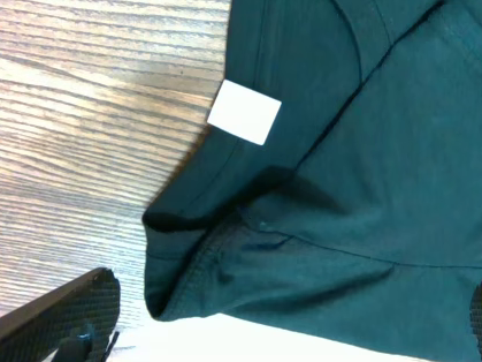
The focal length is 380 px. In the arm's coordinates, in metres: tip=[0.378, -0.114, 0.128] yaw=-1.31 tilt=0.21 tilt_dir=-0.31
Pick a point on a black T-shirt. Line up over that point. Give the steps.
Black T-shirt: pixel (456, 166)
Where the gripper would land: (271, 152)
Gap right in the image ≈ 0.115 m
Gap up in the image ≈ -0.010 m
Image right, in the arm's axes = (cos(yaw), sin(yaw)) = (cos(-1.31), sin(-1.31)) = (0.258, -0.966)
Image up, in the arm's axes = (-sin(yaw), cos(yaw)) = (0.966, 0.258)
Move = gap right * image right + gap up * image up = 0.115 * (0.258, -0.966) + (-0.010) * (0.966, 0.258) = (0.020, -0.114) m
Goal = tip + move = (0.378, -0.114) + (0.020, -0.114) = (0.398, -0.228) m
Length of the move = sqrt(0.020^2 + (-0.114)^2) = 0.116 m
Lined up to begin with (within 0.02 m)? 0.116 >= 0.02, so no
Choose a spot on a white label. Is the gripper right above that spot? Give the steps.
White label: pixel (244, 110)
Where the gripper would land: (271, 152)
Gap right in the image ≈ -0.015 m
Gap up in the image ≈ 0.026 m
Image right, in the arm's axes = (cos(yaw), sin(yaw)) = (cos(-1.31), sin(-1.31)) = (0.258, -0.966)
Image up, in the arm's axes = (-sin(yaw), cos(yaw)) = (0.966, 0.258)
Move = gap right * image right + gap up * image up = -0.015 * (0.258, -0.966) + 0.026 * (0.966, 0.258) = (0.021, 0.021) m
Goal = tip + move = (0.378, -0.114) + (0.021, 0.021) = (0.399, -0.093) m
Length of the move = sqrt(0.021^2 + 0.021^2) = 0.030 m
Lined up (within 0.02 m)? 0.030 >= 0.02, so no
